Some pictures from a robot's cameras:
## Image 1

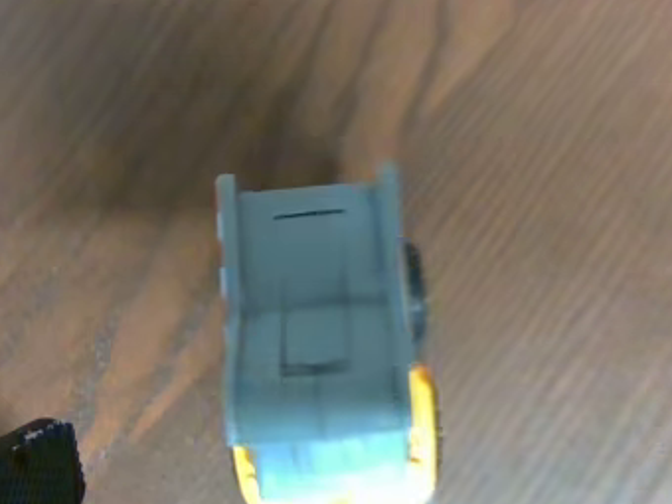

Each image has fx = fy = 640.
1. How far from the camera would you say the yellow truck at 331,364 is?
154mm.
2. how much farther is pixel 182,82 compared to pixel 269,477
81mm.
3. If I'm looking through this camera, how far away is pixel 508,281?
227mm.
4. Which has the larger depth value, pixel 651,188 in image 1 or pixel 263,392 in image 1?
Pixel 651,188 in image 1.
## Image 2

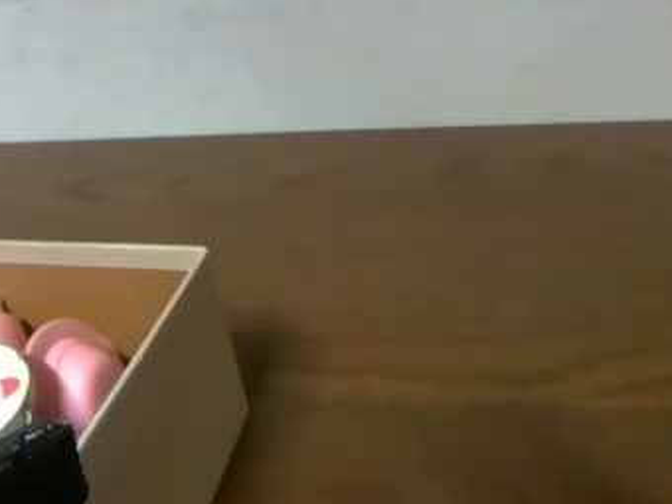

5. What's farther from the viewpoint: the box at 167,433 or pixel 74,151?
Pixel 74,151.
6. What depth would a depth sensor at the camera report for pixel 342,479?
291mm.
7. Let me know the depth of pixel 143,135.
655mm.
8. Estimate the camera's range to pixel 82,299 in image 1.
233mm.
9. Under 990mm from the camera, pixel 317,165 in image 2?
Yep.
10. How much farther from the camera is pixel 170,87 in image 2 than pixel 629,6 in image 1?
385mm.
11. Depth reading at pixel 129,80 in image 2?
622mm.
